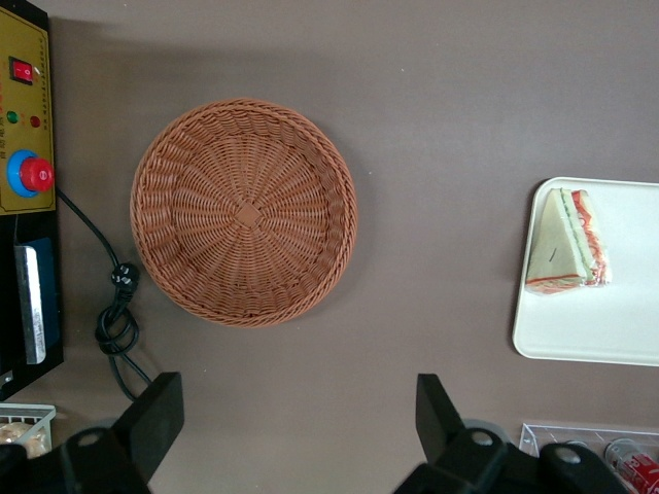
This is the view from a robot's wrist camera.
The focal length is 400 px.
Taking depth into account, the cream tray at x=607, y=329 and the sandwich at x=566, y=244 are 0.188 m apart.
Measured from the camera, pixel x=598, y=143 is 0.543 m away.
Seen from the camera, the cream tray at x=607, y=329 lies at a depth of 0.587 m.
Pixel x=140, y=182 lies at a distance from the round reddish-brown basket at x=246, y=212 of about 0.137 m.
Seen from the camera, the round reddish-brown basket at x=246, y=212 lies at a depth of 0.549 m.
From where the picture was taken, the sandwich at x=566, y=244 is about 0.500 m away.
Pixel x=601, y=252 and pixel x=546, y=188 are 0.114 m apart.
